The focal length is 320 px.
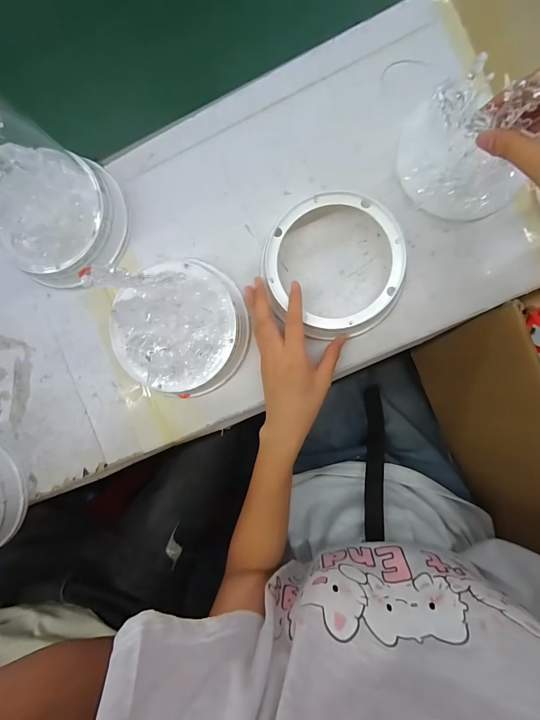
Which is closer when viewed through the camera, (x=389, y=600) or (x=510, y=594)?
(x=389, y=600)

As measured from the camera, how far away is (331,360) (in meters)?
0.328

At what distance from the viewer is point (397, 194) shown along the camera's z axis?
345 millimetres

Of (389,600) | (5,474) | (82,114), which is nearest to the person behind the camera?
(389,600)

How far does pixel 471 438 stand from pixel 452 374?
97 millimetres

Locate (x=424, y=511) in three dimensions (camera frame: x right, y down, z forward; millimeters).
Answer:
(210, 206, 434)

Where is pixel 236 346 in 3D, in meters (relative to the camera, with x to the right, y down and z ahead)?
(-0.035, -0.014, 0.338)

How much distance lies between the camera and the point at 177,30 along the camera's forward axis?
1.584 feet

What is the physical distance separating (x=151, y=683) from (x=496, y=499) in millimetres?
467

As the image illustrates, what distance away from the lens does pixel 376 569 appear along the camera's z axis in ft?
1.021

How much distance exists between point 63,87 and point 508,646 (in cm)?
72.5

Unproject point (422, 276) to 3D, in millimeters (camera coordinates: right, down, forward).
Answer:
(165, -90, 346)

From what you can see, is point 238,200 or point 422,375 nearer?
point 238,200

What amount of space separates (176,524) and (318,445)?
29.8cm

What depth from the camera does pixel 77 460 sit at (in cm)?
39.5

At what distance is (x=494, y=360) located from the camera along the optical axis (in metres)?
0.367

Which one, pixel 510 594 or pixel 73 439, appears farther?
pixel 73 439

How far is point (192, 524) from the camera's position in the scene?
0.577 meters

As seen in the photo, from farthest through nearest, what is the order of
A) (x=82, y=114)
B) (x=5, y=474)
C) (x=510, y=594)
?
(x=82, y=114) > (x=5, y=474) > (x=510, y=594)

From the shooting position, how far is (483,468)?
0.455m

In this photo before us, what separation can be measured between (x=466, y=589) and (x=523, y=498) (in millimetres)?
219

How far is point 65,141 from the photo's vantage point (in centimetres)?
42.9

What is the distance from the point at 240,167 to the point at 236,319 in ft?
0.583
